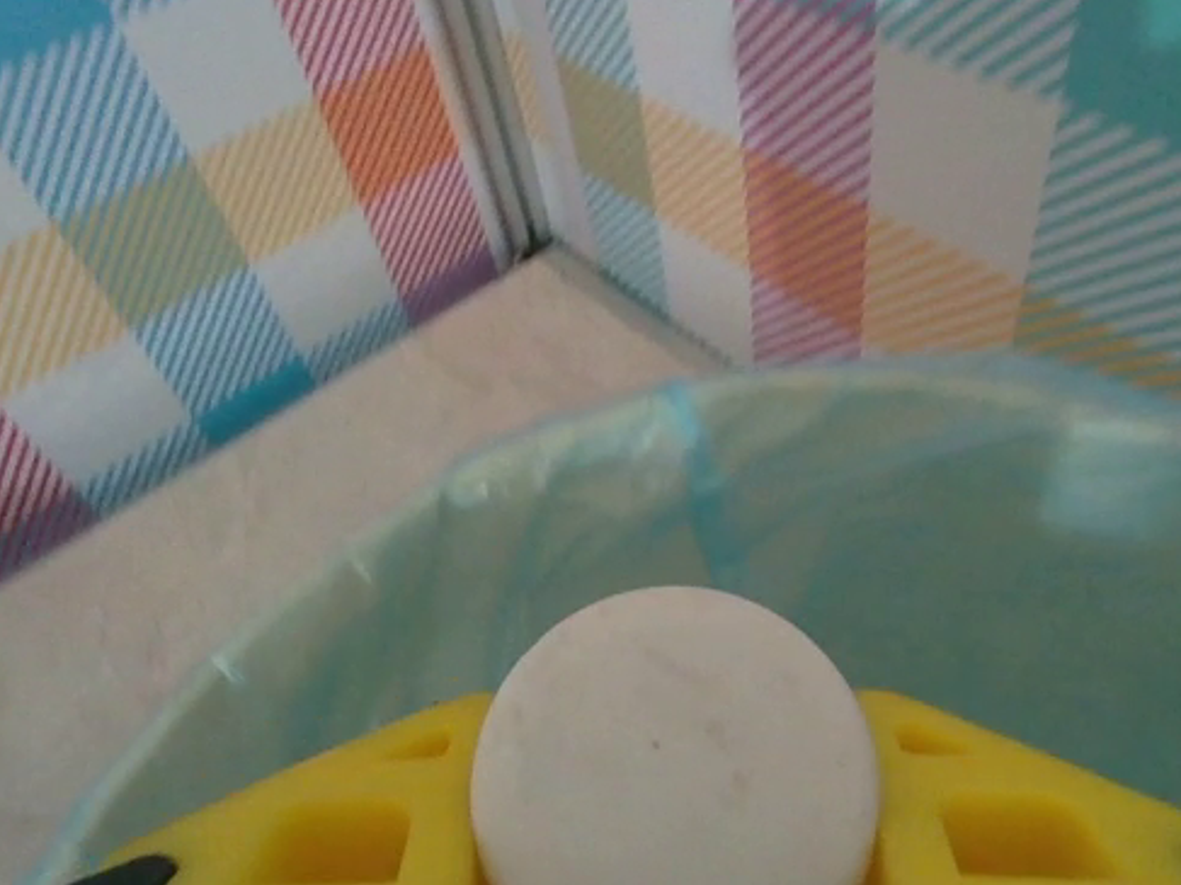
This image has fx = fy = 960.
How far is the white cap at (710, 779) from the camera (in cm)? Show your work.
Real span ≈ 2.8 cm
Edge pixels: (474, 779), (876, 779)
Apparent span = 876 − 474 = 402 px
Distance from the camera = focal length × real span / apparent span = 960 × 2.8 / 402 = 6.7 cm
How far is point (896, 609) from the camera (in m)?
0.230
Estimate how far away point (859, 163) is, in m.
0.450
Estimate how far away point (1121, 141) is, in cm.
33.9
